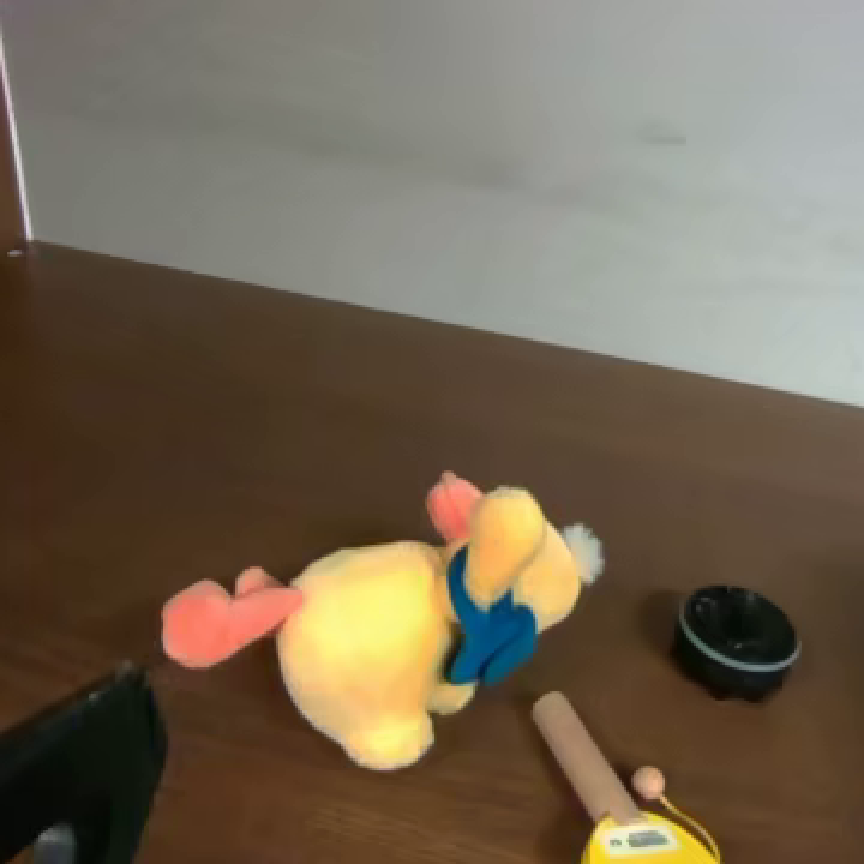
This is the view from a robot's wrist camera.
### Would lifting the wooden handle at pixel x=594, y=778 straight up in the picture leave it on the left side of the image?
No.

### Nudge the wooden handle at pixel x=594, y=778 a little leftward in the picture: are the yellow plush duck at pixel x=406, y=620 and the wooden handle at pixel x=594, y=778 then closer together or further apart?
Closer together.

